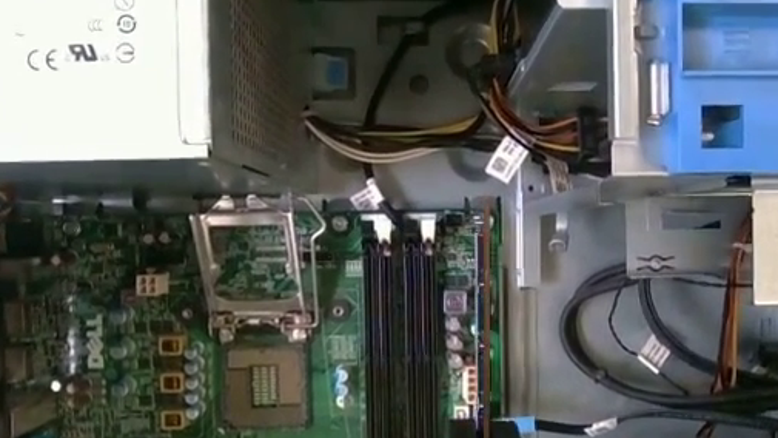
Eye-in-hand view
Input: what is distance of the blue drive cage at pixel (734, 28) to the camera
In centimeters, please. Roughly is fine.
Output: 15 centimeters
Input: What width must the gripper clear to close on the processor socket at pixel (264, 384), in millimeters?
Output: 40 millimeters
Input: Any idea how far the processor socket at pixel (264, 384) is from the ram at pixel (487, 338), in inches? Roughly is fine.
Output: 4 inches
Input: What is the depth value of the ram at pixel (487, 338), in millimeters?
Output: 297 millimeters
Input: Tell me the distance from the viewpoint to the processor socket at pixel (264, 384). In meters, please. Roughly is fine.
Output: 0.30 meters
